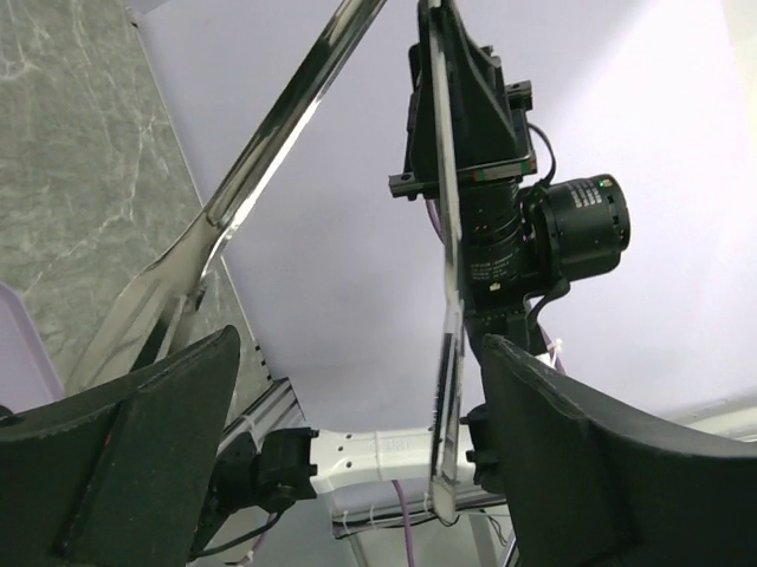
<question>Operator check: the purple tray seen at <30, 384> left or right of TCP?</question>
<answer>Looks like left.</answer>
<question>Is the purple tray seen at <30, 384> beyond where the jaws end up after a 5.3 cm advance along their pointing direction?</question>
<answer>yes</answer>
